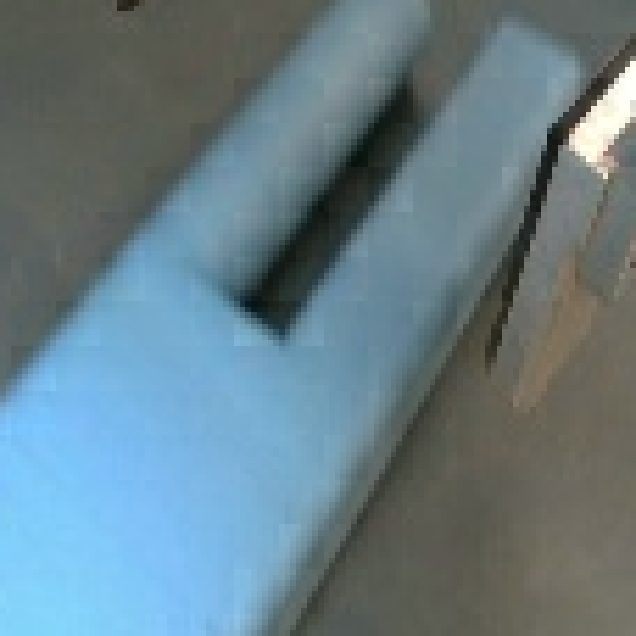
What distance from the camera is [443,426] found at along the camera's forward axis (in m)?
0.155

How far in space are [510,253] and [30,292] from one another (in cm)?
9.3

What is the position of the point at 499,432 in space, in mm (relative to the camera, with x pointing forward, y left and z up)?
(155, -31, -15)

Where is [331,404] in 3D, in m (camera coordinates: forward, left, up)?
(0.132, -0.002, -0.010)

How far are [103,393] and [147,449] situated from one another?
11 millimetres

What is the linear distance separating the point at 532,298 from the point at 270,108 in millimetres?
62

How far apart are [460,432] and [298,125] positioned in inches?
2.01

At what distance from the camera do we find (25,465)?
0.125m

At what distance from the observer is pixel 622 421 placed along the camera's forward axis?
0.157m

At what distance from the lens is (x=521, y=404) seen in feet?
0.448

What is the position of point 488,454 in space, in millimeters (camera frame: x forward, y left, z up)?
(152, -29, -18)

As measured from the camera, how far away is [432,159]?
157mm

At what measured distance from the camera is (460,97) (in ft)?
0.540

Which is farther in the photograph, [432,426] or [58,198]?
[58,198]

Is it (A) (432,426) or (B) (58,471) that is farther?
(A) (432,426)

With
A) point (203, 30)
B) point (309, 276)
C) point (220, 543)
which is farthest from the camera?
point (203, 30)

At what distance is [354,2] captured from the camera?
0.581 feet

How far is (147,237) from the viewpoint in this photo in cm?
14.7

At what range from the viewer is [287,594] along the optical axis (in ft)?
0.398

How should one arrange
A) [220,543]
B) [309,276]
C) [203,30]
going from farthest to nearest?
[203,30] → [309,276] → [220,543]

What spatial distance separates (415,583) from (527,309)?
3.9 centimetres

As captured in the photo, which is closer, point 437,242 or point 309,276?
point 437,242

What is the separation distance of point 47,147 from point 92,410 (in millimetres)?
70
